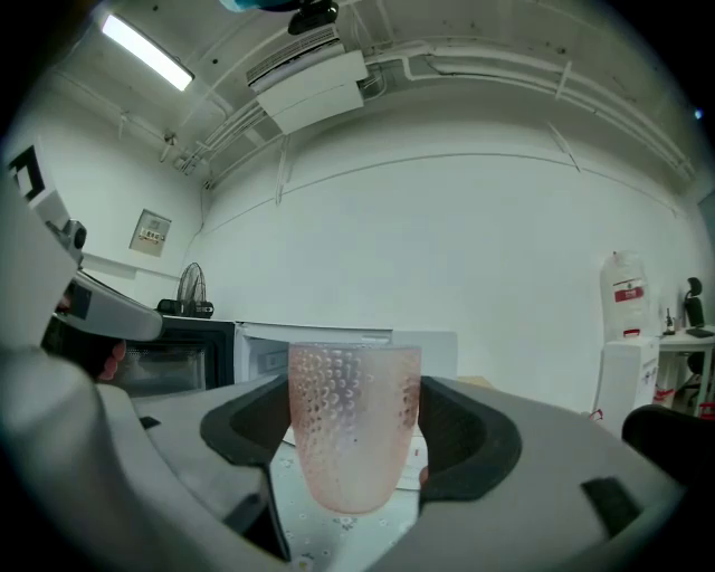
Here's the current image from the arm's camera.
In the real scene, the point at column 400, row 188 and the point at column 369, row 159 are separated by 0.422 meters, point to point.
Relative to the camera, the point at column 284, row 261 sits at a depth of 1.150 meters.
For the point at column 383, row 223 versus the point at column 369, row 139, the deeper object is the point at column 369, row 139.
